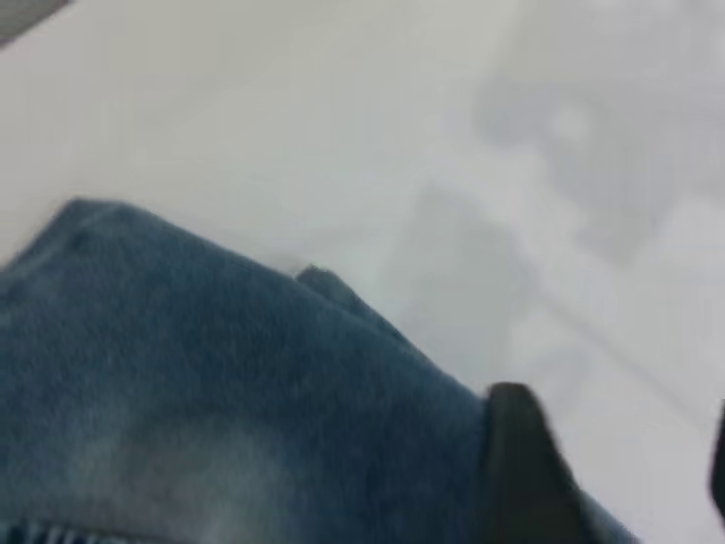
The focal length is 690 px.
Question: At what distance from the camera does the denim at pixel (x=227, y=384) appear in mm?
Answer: 234

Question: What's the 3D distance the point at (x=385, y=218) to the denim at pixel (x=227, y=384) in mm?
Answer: 95

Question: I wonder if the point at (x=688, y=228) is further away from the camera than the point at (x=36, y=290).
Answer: yes

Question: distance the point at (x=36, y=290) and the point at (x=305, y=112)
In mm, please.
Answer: 125

